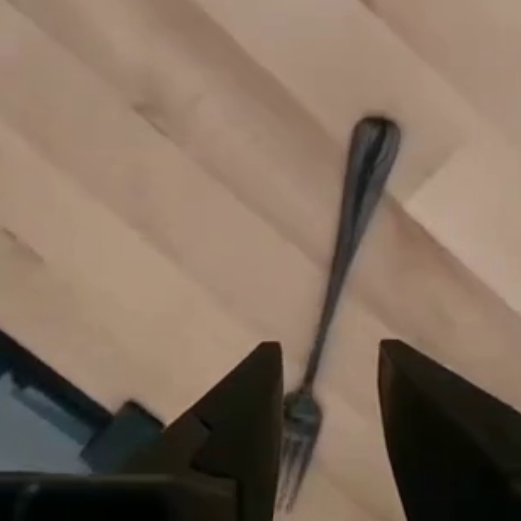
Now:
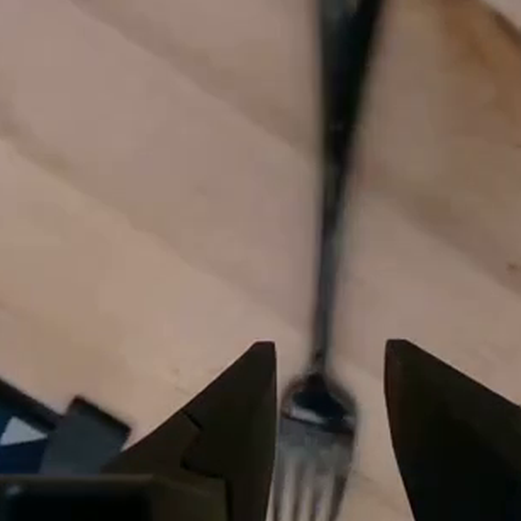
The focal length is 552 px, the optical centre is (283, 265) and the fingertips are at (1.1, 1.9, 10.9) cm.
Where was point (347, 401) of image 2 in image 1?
[319, 410]
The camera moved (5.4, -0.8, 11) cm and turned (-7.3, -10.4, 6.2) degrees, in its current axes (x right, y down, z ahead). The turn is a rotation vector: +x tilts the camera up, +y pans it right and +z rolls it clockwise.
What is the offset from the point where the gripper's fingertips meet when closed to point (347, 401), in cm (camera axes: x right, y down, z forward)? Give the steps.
Same point in image 1: (319, 410)
Lens distortion: small
Without the rotation = (319, 410) rotated by (7.3, 10.4, -6.2) degrees = (432, 330)
Shift in x = 432 − 347 = 85 px
Pixels from centre = 432 − 283 = 149 px
Depth = (focal length × move right − pixels from centre × move ahead) ÷ shift = (552 × 5.4 − 149 × 11) ÷ 85 = (2980.8 − 1639) ÷ 85 = 1341.8 ÷ 85 = 15.8 cm
Right of the camera = (x − centre x) × depth ÷ focal length = (347 − 283) × 15.8 ÷ 552 = 1.8 cm
Down from the camera = (y − centre y) × depth ÷ focal length = (401 − 265) × 15.8 ÷ 552 = 3.9 cm
From the fingertips = (right, down, depth) − fingertips = (1.8, 3.9, 15.8) − (1.1, 1.9, 10.9) = (0.7, 2.0, 4.9) cm
Between the fingers? no
